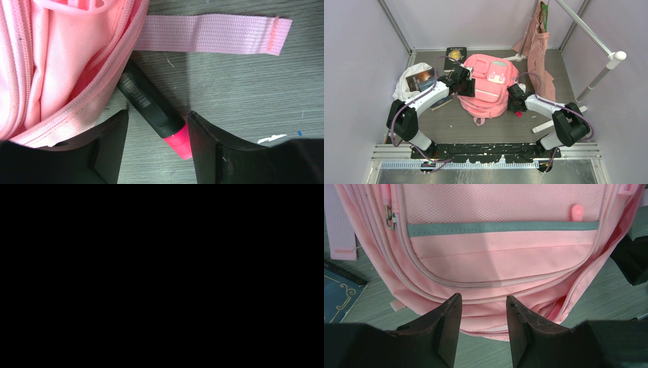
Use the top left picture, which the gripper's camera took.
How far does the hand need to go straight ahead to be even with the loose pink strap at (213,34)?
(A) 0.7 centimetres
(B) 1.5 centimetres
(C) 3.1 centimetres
C
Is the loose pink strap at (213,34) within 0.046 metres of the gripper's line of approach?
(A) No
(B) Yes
A
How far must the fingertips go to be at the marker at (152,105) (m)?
0.017 metres.
